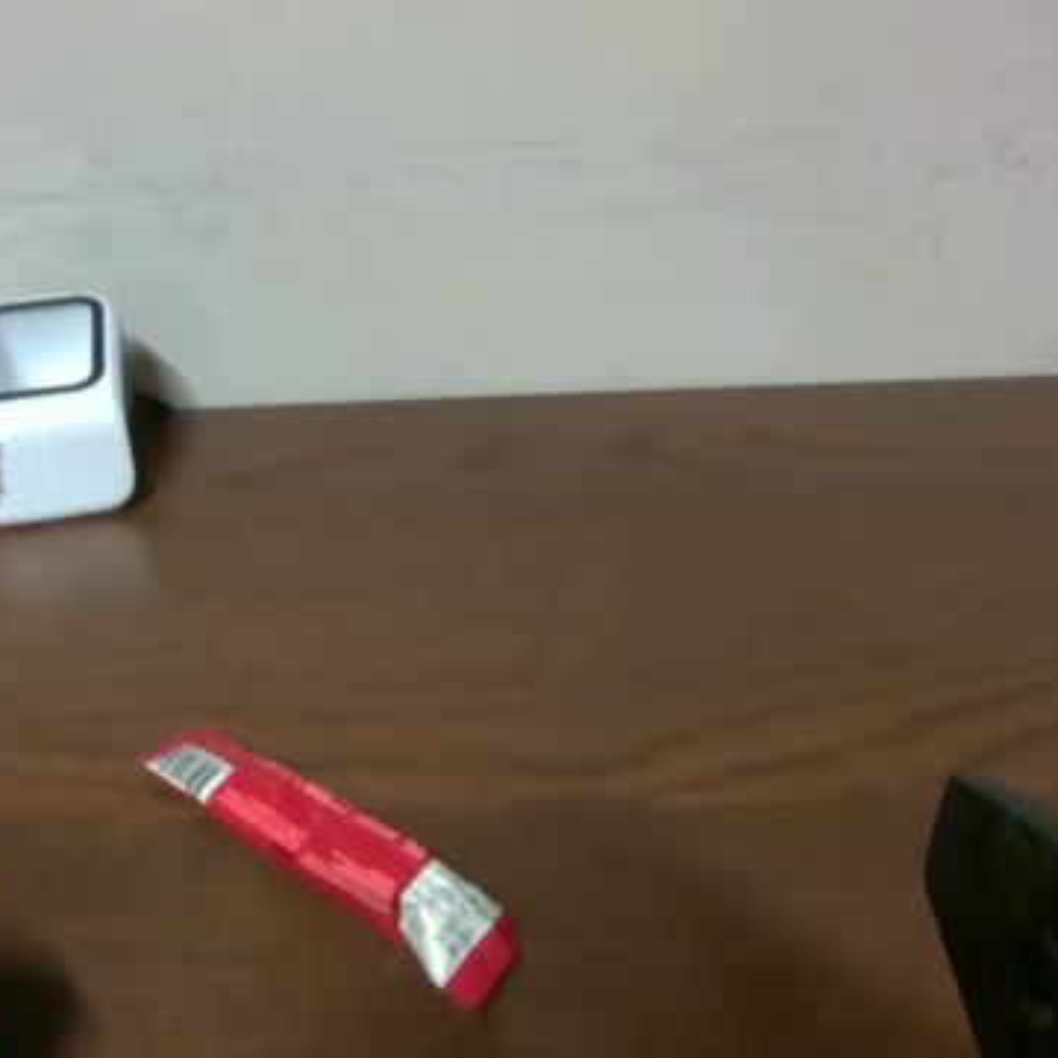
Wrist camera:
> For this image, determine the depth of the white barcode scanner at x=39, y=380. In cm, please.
about 50.0 cm
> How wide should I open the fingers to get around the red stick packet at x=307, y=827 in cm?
about 2.4 cm
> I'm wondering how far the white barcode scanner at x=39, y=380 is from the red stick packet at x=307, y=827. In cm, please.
about 31.6 cm
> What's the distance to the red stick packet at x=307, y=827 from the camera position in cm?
about 29.1 cm
